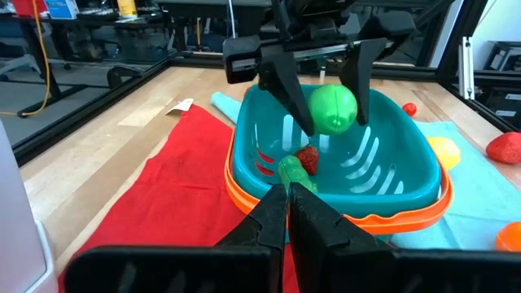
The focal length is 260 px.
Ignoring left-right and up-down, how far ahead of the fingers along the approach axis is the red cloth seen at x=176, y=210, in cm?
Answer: 13.6 centimetres
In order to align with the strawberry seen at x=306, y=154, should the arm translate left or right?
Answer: right
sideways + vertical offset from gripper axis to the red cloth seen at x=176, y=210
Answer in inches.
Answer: left 3.9 inches / down 3.8 inches
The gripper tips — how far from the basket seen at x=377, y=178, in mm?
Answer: 213 millimetres
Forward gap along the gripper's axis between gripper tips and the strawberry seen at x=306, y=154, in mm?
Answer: 211 millimetres
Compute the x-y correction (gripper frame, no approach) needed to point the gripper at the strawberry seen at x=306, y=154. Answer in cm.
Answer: right 4.3 centimetres / down 6.3 centimetres
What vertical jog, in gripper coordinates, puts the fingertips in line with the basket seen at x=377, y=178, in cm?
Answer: down 7.3 centimetres
